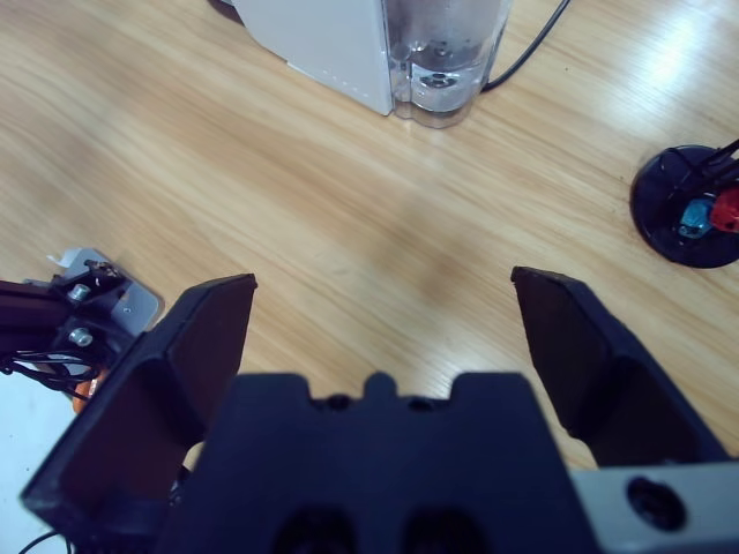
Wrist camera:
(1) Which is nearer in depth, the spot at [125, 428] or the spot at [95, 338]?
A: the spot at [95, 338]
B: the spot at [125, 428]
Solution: B
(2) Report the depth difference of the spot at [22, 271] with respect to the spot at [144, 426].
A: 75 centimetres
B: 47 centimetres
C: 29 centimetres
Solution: C
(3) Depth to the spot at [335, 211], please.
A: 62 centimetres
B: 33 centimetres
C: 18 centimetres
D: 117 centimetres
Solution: B
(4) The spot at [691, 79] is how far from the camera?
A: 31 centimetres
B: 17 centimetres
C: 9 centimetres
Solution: A
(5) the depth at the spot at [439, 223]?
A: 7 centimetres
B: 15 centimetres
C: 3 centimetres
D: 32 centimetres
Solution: D
